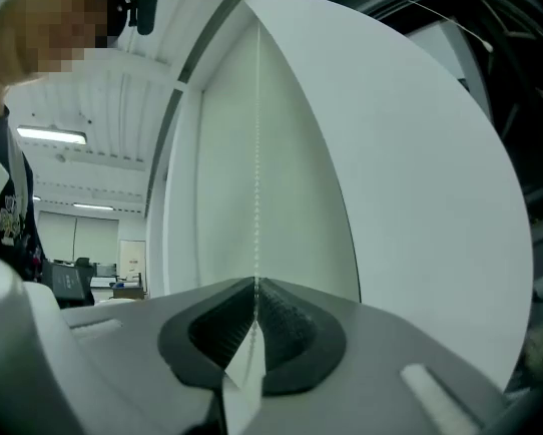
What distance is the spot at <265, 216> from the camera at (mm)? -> 409 mm
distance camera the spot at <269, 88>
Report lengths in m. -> 0.413 m
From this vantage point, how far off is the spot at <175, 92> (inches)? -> 38.8 in
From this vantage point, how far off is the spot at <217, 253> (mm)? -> 573 mm
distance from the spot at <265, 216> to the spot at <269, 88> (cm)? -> 43.2 cm
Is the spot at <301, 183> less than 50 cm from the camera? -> yep
